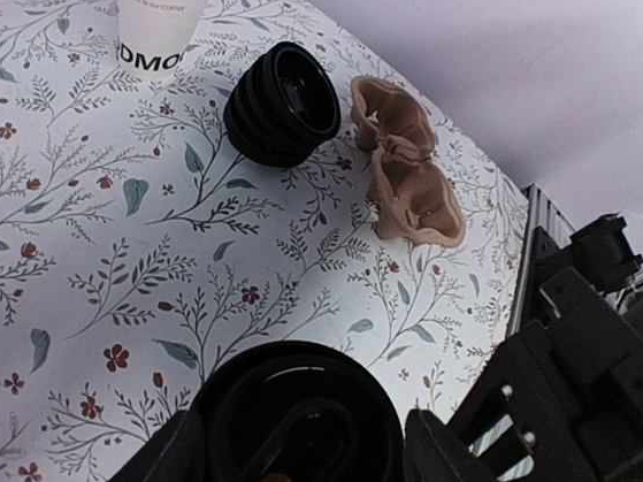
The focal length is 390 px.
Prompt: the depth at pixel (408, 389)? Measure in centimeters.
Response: about 30.3 cm

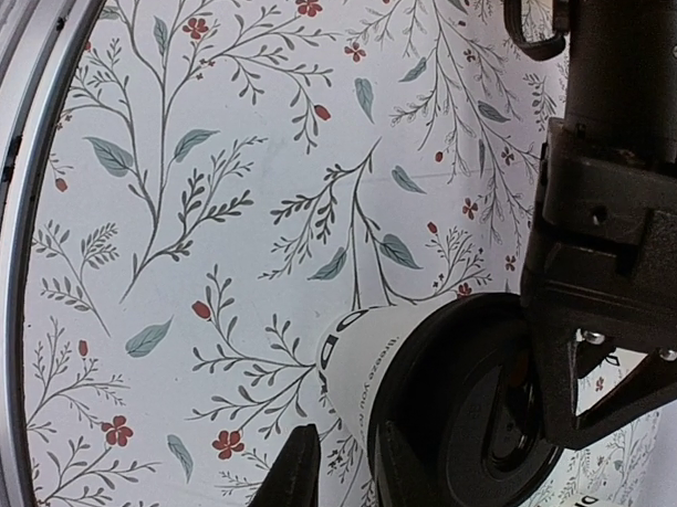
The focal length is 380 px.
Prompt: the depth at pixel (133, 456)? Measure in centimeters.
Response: about 16.8 cm

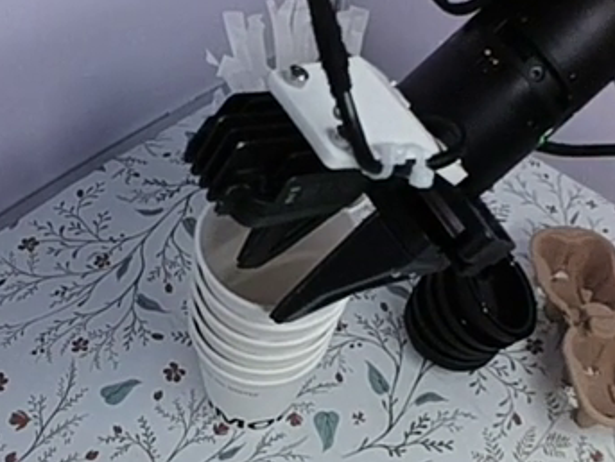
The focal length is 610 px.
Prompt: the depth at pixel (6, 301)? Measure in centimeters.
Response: about 47.8 cm

